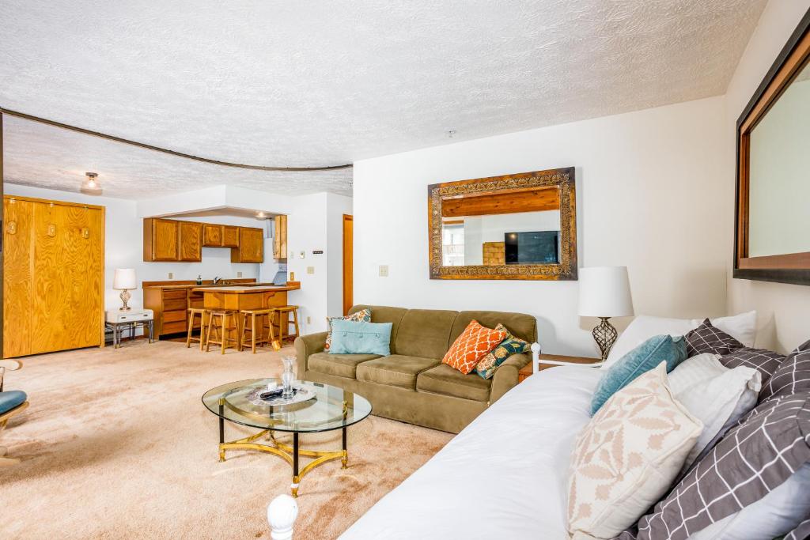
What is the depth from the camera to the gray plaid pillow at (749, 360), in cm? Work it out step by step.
Edge pixels: (721, 355), (768, 380)
Actual span across the view: about 16.2 cm
Span in the image = sqrt((768 - 721)^2 + (380 - 355)^2) = 53 px
Focal length: about 420 px
Depth = focal length * actual span / span in the image = 420 * 16.2 / 53 = 128.4 cm
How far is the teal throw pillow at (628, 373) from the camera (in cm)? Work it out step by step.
Edge pixels: (593, 394), (685, 342)
Actual span across the view: about 38.9 cm
Span in the image = sqrt((685 - 593)^2 + (394 - 342)^2) = 106 px
Depth = focal length * actual span / span in the image = 420 * 38.9 / 106 = 154.1 cm
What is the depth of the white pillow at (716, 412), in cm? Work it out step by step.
Edge pixels: (757, 371), (683, 471)
Actual span across the view: about 28.6 cm
Span in the image = sqrt((757 - 683)^2 + (471 - 371)^2) = 124 px
Depth = focal length * actual span / span in the image = 420 * 28.6 / 124 = 96.9 cm
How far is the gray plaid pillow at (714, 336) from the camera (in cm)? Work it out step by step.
Edge pixels: (686, 349), (745, 346)
Actual span across the view: about 24.4 cm
Span in the image = sqrt((745 - 686)^2 + (349 - 346)^2) = 59 px
Depth = focal length * actual span / span in the image = 420 * 24.4 / 59 = 173.7 cm
